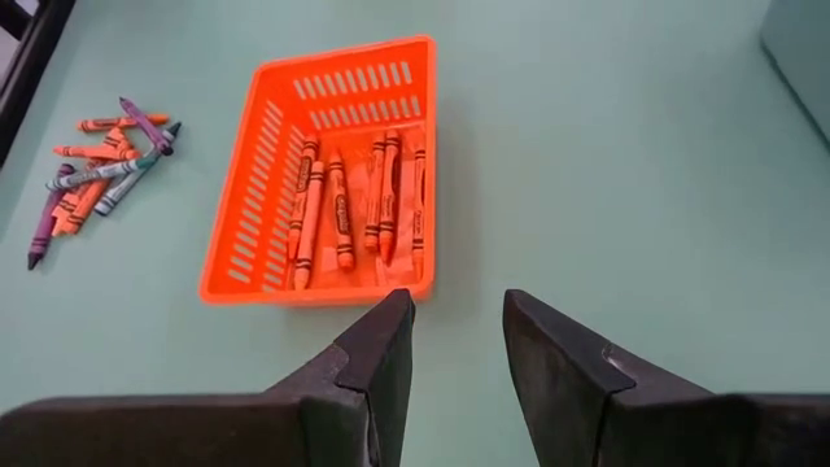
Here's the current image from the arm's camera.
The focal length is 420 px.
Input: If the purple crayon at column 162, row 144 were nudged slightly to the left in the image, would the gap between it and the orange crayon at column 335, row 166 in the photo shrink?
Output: no
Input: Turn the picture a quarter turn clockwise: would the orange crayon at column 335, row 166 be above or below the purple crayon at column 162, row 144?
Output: below
